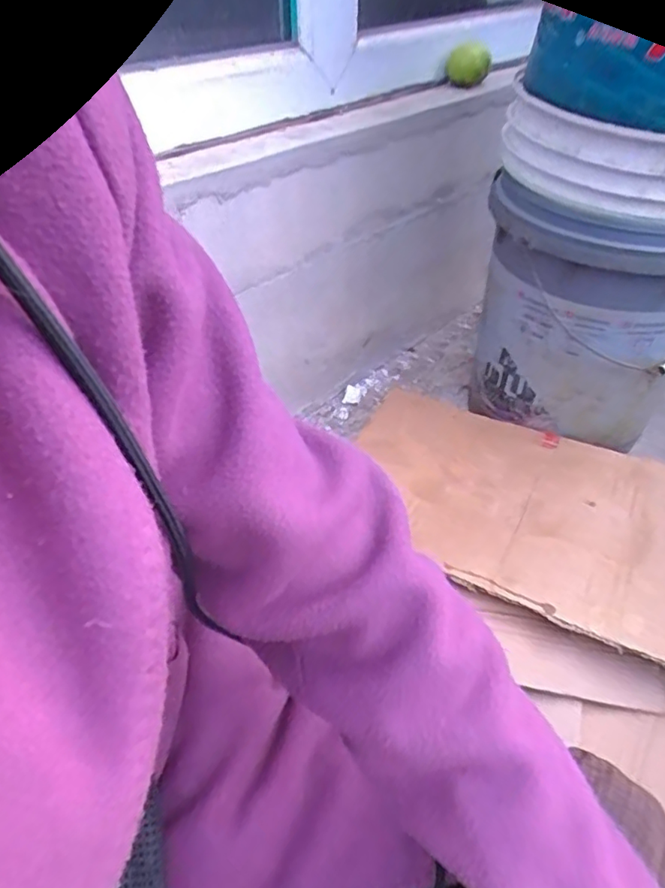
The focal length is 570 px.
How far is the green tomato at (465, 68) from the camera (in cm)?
88.6
